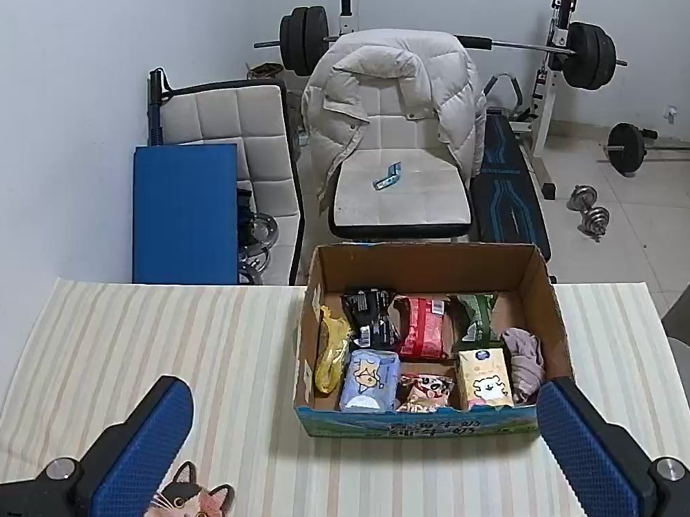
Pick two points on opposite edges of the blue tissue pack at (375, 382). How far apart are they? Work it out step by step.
Actual size ≈ 6.9 cm
Endpoints: (344, 377), (397, 386)
Size in pixels = √((397 - 344)² + (386 - 377)²) = 54 px
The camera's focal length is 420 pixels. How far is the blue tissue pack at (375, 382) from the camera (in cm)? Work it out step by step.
Distance from the camera = focal length · actual size / size in pixels = 420 · 6.9 / 54 = 53.7 cm
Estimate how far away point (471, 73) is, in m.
1.259
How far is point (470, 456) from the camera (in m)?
0.495
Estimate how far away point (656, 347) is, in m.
0.576
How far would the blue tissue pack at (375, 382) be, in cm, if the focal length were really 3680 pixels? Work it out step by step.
Distance from the camera = focal length · actual size / size in pixels = 3680 · 6.9 / 54 = 470.2 cm
